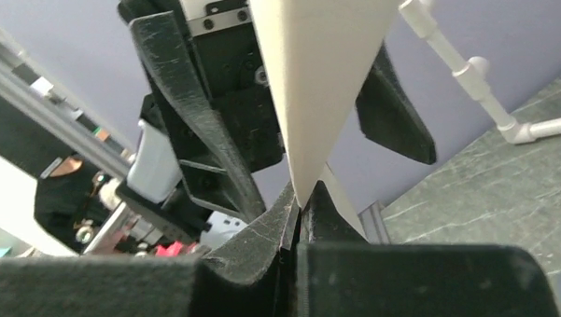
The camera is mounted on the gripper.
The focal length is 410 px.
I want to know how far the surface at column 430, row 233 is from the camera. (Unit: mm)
706 mm.
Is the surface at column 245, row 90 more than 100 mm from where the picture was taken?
Yes.
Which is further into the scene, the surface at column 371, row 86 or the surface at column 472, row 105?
The surface at column 472, row 105.
